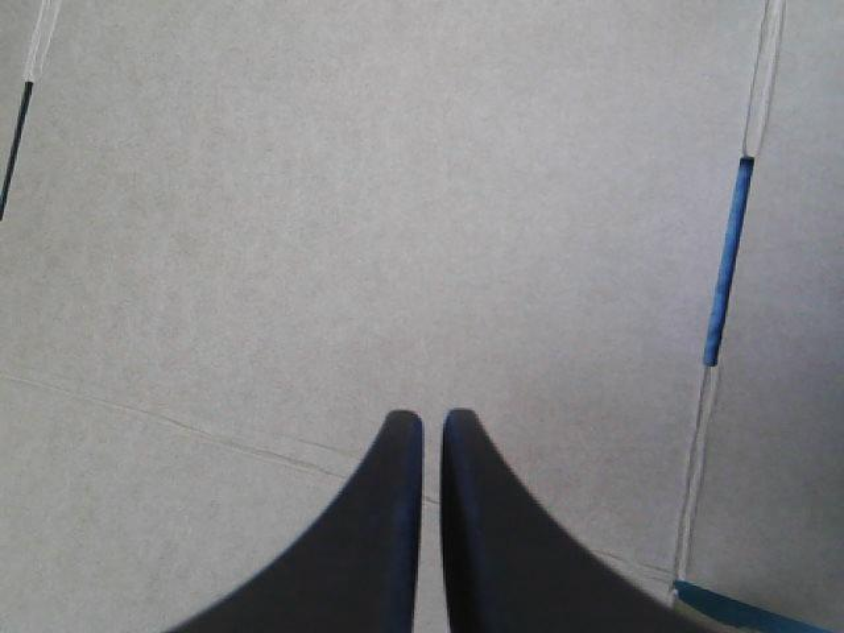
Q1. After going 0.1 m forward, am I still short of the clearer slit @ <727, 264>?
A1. Nope.

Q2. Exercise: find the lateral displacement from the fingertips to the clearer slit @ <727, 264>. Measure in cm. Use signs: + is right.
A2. +8.8

